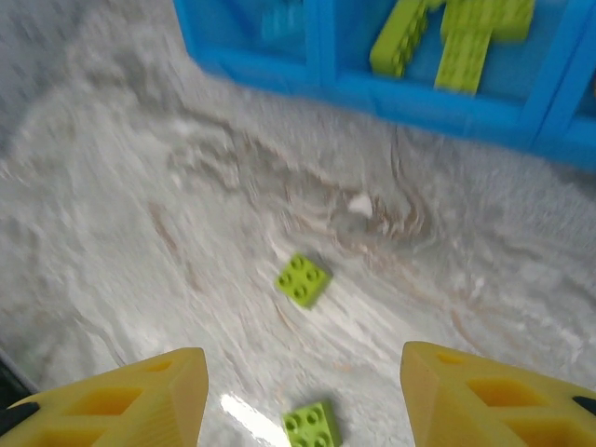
[request] Starting at the middle of the photo, does the path to the long lime green lego at x=467, y=47 head towards or away from the right border?
Options: towards | away from
[reply] towards
[request] In an unmirrored copy of the camera image, which side of the small square lime green brick at x=303, y=279 would the long lime green lego at x=467, y=47 appear on: left or right?
Options: right | left
[reply] right
[request] If the long lime green brick at x=506, y=18 tows the small square lime green brick at x=303, y=279 behind it, which way is the pair heading in the image, left or right?
Options: right | left
[reply] right
[request] Which of the small square lime green brick at x=303, y=279 or the long lime green brick at x=506, y=18 sits with a smaller gap to the image's lower border?
Options: the small square lime green brick | the long lime green brick
[reply] the small square lime green brick
